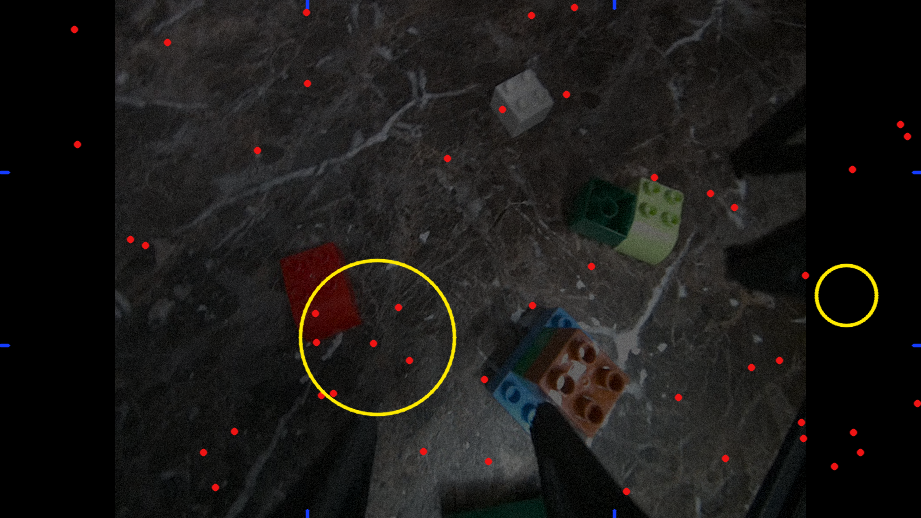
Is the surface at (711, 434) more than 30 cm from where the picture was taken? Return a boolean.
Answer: False
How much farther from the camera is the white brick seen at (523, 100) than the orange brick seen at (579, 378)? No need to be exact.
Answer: Approx. 7 cm.
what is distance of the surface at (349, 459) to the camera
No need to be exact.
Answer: Approx. 7 cm.
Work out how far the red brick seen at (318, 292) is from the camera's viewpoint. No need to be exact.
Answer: Approx. 16 cm.
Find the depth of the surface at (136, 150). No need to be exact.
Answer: Approx. 18 cm.
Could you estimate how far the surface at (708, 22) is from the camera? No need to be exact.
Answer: Approx. 27 cm.
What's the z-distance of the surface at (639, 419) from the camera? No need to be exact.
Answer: Approx. 19 cm.
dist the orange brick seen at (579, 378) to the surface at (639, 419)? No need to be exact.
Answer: Approx. 10 cm.
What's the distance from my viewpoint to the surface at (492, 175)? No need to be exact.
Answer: Approx. 21 cm.
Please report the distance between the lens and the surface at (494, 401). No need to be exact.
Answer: Approx. 18 cm.
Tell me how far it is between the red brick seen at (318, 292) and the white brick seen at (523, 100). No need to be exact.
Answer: Approx. 18 cm.
